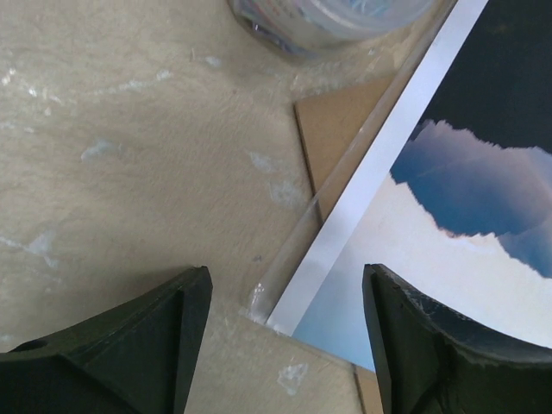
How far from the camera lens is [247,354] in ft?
0.548

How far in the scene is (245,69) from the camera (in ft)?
0.479

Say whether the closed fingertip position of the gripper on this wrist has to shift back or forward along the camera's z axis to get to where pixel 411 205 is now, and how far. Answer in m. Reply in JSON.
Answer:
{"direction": "forward", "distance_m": 0.038}

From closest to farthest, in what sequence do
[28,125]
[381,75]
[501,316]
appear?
1. [28,125]
2. [381,75]
3. [501,316]

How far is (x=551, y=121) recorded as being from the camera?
0.704 feet

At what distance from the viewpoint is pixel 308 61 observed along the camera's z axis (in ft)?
0.508

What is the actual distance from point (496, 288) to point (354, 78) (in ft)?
0.533

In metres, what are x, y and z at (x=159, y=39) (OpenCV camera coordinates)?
(-0.041, -0.059, 0.134)

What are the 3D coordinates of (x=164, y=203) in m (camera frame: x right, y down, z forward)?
(-0.042, -0.001, 0.143)

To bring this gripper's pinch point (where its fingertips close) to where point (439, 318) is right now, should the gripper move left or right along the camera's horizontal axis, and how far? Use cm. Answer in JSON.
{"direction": "right", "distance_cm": 3.5}

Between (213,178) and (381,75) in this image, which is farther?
(381,75)

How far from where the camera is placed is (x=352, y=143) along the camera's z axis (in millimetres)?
167

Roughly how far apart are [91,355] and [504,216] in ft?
0.740

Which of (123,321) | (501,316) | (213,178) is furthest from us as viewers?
(501,316)

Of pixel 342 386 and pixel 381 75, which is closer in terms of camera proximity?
pixel 381 75

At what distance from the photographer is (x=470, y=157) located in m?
0.195

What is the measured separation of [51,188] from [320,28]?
10.3cm

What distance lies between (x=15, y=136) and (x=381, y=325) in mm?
135

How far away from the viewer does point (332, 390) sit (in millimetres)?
189

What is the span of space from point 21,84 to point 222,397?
142mm

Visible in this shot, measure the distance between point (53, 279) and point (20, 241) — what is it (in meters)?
0.016

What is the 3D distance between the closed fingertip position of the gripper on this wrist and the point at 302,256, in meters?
0.023

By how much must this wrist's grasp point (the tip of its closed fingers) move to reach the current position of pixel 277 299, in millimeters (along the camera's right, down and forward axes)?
(-4, 15, 20)

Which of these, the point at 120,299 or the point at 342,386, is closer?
the point at 120,299

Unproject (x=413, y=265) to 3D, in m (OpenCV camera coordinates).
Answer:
(0.074, 0.031, 0.194)

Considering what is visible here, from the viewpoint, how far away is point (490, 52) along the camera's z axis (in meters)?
0.188

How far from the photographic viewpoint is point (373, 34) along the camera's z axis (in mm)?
113
